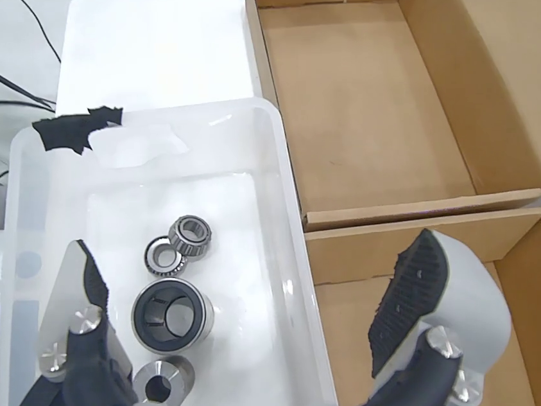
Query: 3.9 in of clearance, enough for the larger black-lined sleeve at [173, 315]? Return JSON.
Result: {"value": true}
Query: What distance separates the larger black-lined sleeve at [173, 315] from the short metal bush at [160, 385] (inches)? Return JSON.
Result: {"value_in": 1.9}
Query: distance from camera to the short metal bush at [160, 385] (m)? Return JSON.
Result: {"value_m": 0.210}
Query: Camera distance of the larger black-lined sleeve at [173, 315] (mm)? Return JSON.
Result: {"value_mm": 221}
